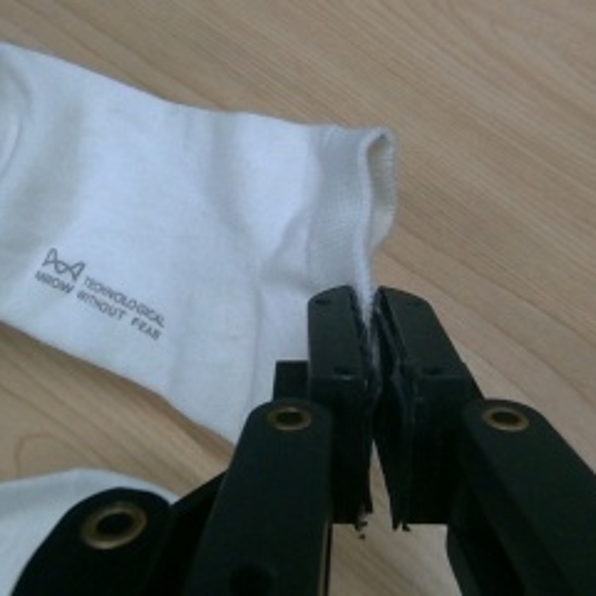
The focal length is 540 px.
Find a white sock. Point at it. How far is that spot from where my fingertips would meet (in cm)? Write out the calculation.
Where the fingertips would meet: at (359, 329), depth ≈ 11.2 cm
White sock: at (137, 222), depth ≈ 15.4 cm
Forward = object depth - fingertip depth = 15.4 - 11.2 = 4.2 cm
Right of the fingertips ≈ -6.0 cm
Down from the fingertips ≈ -2.8 cm
Distance = sqrt(forward^2 + right^2 + down^2) = sqrt(4.2^2 + (-6.0)^2 + (-2.8)^2) = 7.8 cm
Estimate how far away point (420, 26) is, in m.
0.225
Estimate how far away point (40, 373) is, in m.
0.173
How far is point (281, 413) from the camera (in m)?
0.071
